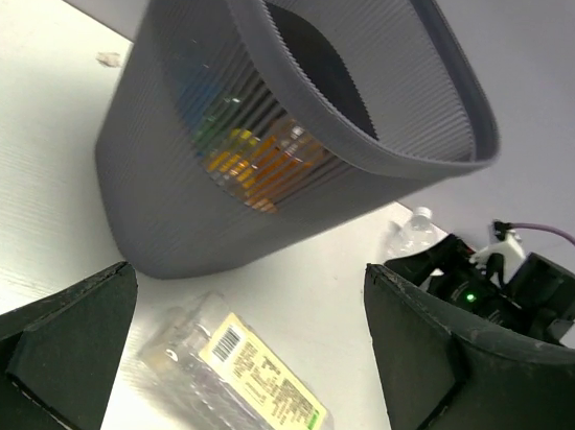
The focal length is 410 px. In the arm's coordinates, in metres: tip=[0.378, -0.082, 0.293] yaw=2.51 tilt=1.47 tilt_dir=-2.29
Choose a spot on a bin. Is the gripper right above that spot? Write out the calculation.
Bin: at (285, 102)
Going straight down, the gripper lands at: (56, 385)
Error right in the image ≈ 0.014 m
Error up in the image ≈ 0.091 m
Image right, in the arm's axes = (cos(yaw), sin(yaw)) = (cos(2.51), sin(2.51)) = (-0.807, 0.590)
Image up, in the arm's axes = (-sin(yaw), cos(yaw)) = (-0.590, -0.807)
Move = error right × image right + error up × image up = 0.014 × (-0.807, 0.590) + 0.091 × (-0.590, -0.807) = (-0.065, -0.065) m
New position = tip + move = (0.378, -0.082) + (-0.065, -0.065) = (0.313, -0.147) m
Distance to move = √((-0.065)² + (-0.065)²) = 0.092 m
Lined up (within 0.02 m)? 0.092 ≥ 0.02, so no
